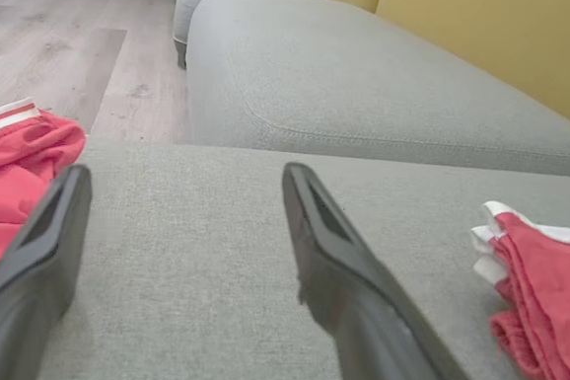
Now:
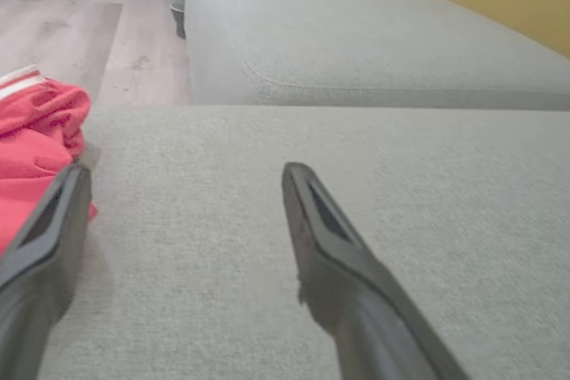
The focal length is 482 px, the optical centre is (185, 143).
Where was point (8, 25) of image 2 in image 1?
[10, 43]
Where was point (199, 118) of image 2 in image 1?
[196, 161]
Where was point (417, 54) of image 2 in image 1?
[418, 106]
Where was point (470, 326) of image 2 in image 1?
out of view
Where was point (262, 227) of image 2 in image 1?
[255, 288]
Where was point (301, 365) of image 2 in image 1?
out of view
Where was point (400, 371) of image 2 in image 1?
on the gripper
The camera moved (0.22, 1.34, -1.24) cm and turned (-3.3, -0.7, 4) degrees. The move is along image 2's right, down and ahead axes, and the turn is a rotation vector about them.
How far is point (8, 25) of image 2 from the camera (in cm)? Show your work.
In image 1: (10, 43)
Lens distortion: small
Corrected for the turn = (10, 43) rotated by (3.3, 0.7, -4) degrees = (7, 27)
Parallax in y = 27 − 25 = 2 px, too small to triangulate
Depth ≈ 201.2 cm
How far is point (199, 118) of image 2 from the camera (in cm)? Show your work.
In image 1: (196, 161)
Lens distortion: small
Corrected for the turn = (196, 161) rotated by (3.3, 0.7, -4) degrees = (202, 132)
Parallax in y = 132 − 118 = 14 px
Pixels from centre = 132 − 143 = -11 px
Depth = (focal length × move down − pixels from centre × move ahead) ÷ parallax = (482 × 1.34 − (-11) × (-1.24)) ÷ 14 = (645.88 − 13.64) ÷ 14 = 632.24 ÷ 14 = 45.2 cm
